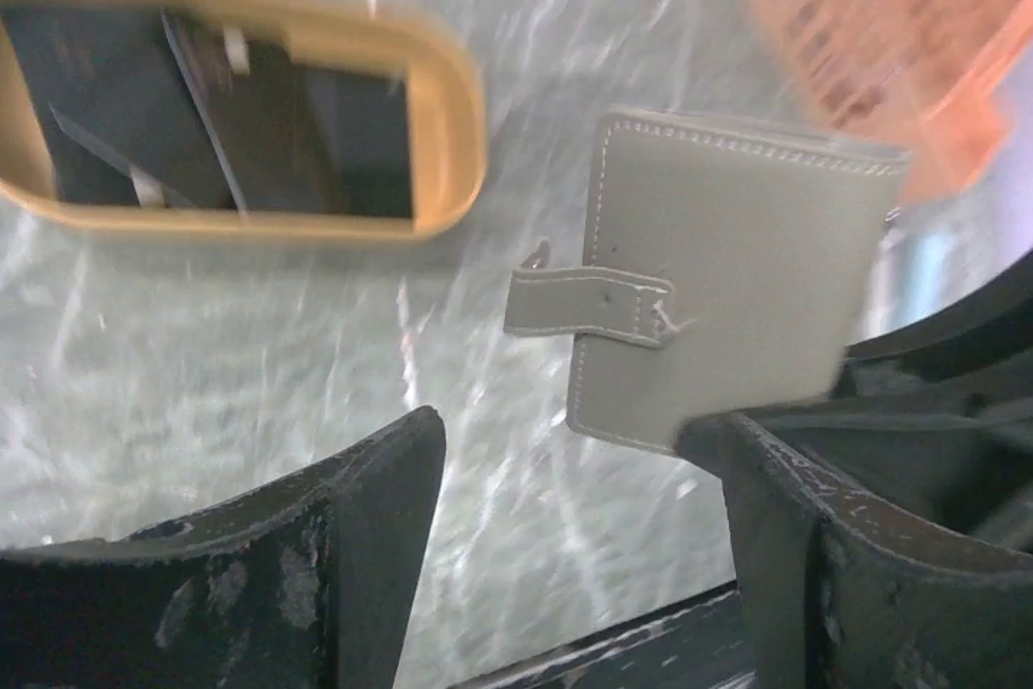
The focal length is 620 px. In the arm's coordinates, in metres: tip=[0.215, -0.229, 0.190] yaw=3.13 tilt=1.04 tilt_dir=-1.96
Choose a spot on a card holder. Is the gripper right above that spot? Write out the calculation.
Card holder: at (708, 302)
Spot straight below the gripper: (388, 394)
Error right in the image ~ 0.039 m
Error up in the image ~ 0.031 m
Image right, in the arm's axes = (cos(yaw), sin(yaw)) = (cos(3.13), sin(3.13)) = (-1.000, 0.012)
Image up, in the arm's axes = (-sin(yaw), cos(yaw)) = (-0.012, -1.000)
Move = error right * image right + error up * image up = 0.039 * (-1.000, 0.012) + 0.031 * (-0.012, -1.000) = (-0.039, -0.031) m
Target = tip + move = (0.215, -0.229) + (-0.039, -0.031) = (0.176, -0.260) m
Length of the move = sqrt((-0.039)**2 + (-0.031)**2) = 0.050 m
Lined up (within 0.02 m)? 0.050 >= 0.02, so no
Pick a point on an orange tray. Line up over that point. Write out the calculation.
Orange tray: at (386, 46)
Spot straight below the gripper: (388, 394)
Error right in the image ~ -0.010 m
Error up in the image ~ 0.171 m
Image right, in the arm's axes = (cos(yaw), sin(yaw)) = (cos(3.13), sin(3.13)) = (-1.000, 0.012)
Image up, in the arm's axes = (-sin(yaw), cos(yaw)) = (-0.012, -1.000)
Move = error right * image right + error up * image up = -0.010 * (-1.000, 0.012) + 0.171 * (-0.012, -1.000) = (0.008, -0.171) m
Target = tip + move = (0.215, -0.229) + (0.008, -0.171) = (0.223, -0.400) m
Length of the move = sqrt(0.008**2 + (-0.171)**2) = 0.171 m
Lined up before moving (within 0.02 m)? 0.171 >= 0.02, so no
